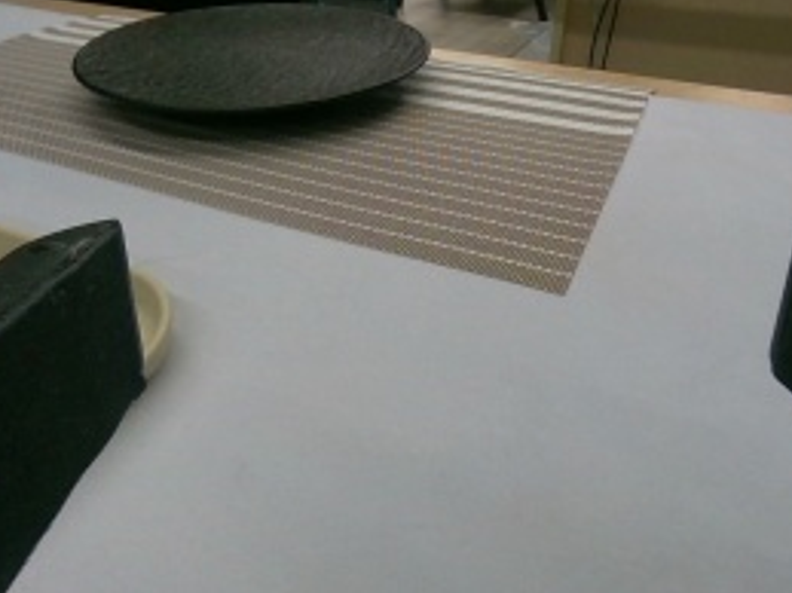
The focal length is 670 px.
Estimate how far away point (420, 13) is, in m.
3.432
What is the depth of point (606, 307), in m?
0.230
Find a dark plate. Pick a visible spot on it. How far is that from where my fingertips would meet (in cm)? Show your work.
Where the fingertips would meet: at (461, 295), depth ≈ 11.2 cm
Dark plate: at (240, 59), depth ≈ 42.2 cm
Ahead = object depth - fingertip depth = 42.2 - 11.2 = 31.0 cm
Right of the fingertips ≈ -11.6 cm
Down from the fingertips ≈ -13.1 cm
Distance = √(ahead² + right² + down²) = √(31.0² + (-11.6)² + (-13.1)²) = 35.6 cm
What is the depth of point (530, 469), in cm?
17.3
